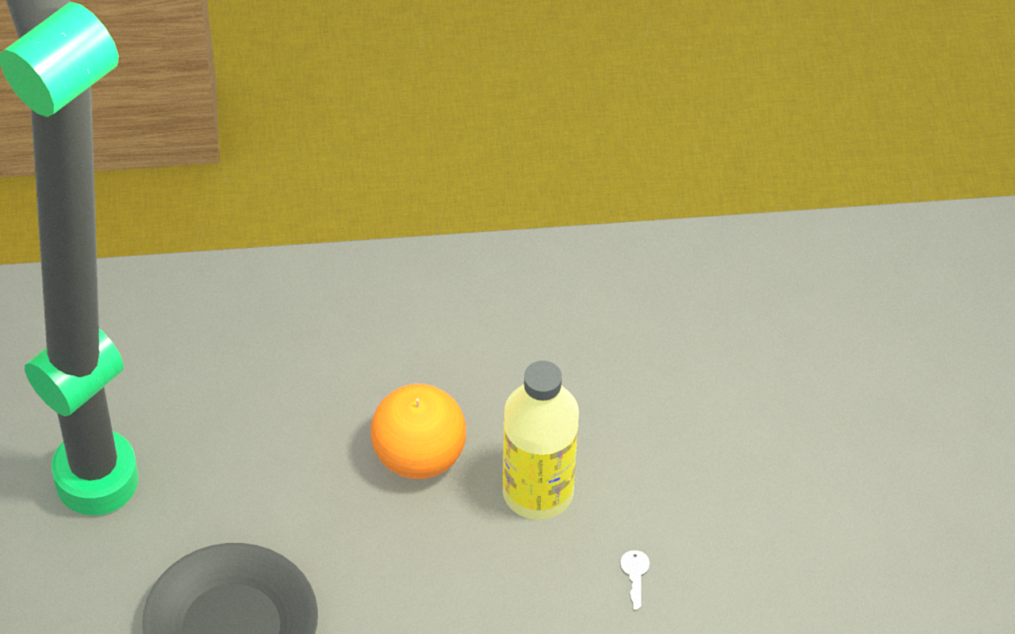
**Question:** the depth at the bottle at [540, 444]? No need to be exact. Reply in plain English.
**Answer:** Depth: 215 cm.

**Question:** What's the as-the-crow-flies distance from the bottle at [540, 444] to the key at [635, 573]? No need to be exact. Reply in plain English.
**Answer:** Just about 15 cm.

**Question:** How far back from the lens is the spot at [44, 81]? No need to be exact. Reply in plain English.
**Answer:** 174 cm.

